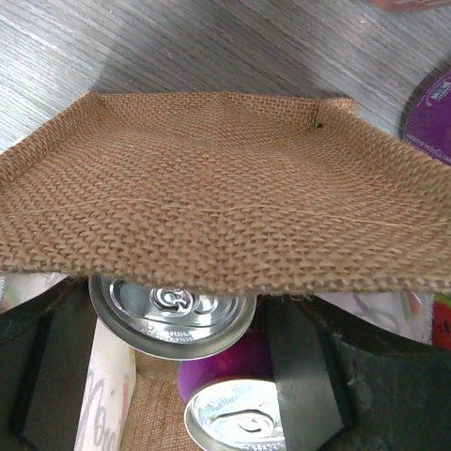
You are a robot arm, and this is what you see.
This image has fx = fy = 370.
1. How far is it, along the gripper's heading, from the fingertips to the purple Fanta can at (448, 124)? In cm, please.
4.4 centimeters
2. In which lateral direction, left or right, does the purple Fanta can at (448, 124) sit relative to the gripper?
right
